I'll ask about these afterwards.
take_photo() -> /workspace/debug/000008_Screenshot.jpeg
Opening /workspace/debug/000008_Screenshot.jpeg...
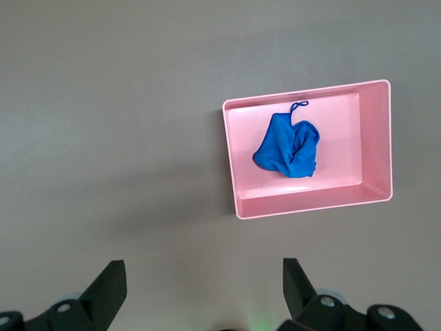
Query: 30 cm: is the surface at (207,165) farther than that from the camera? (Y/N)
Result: Y
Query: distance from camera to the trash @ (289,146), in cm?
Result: 57.3 cm
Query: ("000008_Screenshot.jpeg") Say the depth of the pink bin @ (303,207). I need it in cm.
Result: 56.4 cm
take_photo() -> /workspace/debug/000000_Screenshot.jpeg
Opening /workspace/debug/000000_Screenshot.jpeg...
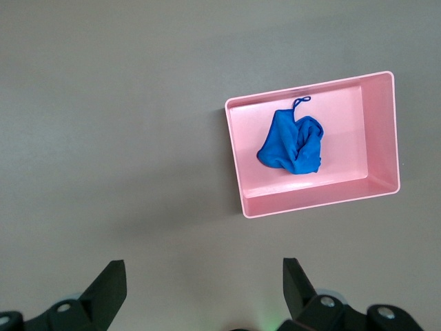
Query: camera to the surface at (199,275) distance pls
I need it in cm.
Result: 67.7 cm
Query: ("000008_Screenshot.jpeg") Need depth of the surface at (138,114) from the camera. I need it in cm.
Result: 60.7 cm
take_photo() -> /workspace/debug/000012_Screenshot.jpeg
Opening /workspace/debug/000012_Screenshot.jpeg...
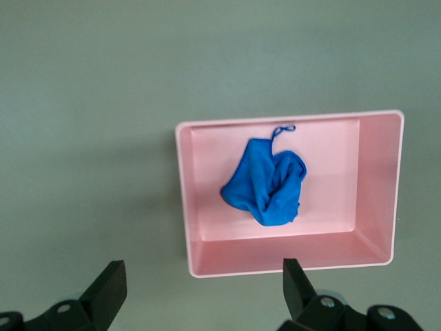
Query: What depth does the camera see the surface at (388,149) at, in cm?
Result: 40.4 cm
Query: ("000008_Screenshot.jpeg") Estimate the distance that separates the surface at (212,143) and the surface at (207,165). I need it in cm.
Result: 5.4 cm
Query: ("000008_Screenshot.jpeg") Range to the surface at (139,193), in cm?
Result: 64.1 cm
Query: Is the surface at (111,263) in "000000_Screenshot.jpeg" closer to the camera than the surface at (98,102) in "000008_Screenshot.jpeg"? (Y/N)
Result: Y
